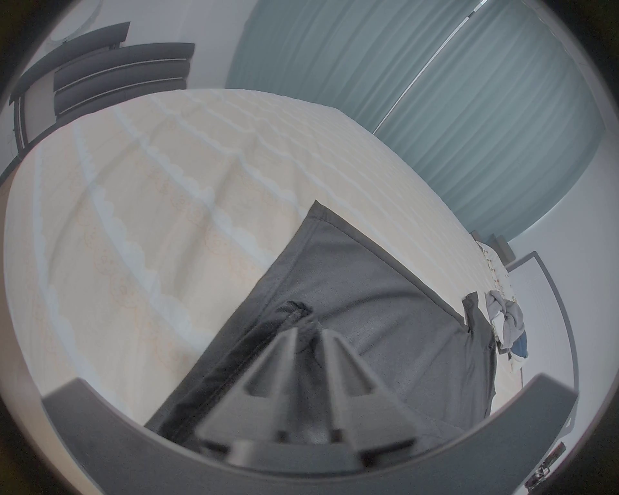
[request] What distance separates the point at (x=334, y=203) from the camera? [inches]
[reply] About 8.9 in.
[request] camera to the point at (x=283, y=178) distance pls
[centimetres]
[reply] The point at (x=283, y=178) sits about 20.2 cm away.
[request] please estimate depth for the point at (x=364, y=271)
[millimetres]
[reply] Roughly 175 mm.
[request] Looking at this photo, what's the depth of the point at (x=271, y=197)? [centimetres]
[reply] Approximately 17.5 cm.
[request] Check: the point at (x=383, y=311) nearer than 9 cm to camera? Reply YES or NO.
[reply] NO
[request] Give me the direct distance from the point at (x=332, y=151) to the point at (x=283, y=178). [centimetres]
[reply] About 21.0 cm.
